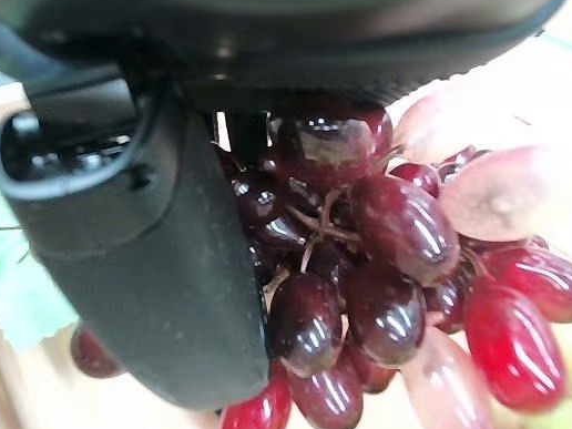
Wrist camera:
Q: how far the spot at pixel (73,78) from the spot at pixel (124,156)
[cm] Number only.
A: 1.4
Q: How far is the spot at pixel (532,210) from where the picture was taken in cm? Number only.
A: 8.0
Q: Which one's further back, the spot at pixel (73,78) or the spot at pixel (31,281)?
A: spot at pixel (31,281)
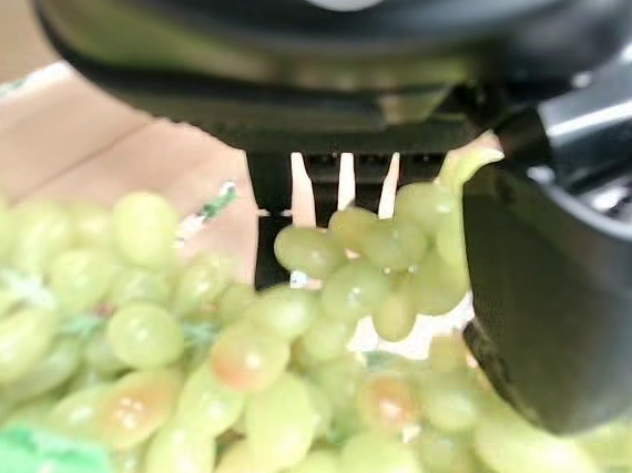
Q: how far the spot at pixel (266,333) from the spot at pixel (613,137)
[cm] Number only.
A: 8.4
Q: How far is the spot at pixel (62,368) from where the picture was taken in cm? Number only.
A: 9.6
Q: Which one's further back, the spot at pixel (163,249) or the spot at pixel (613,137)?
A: spot at pixel (163,249)
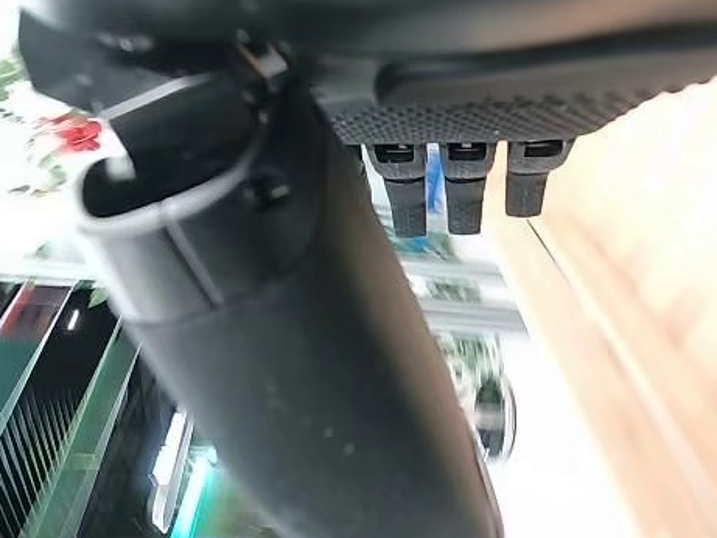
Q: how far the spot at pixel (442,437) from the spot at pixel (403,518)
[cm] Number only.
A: 1.6
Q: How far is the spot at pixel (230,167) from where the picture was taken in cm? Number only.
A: 5.6
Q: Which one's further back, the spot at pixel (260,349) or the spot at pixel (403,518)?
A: spot at pixel (403,518)
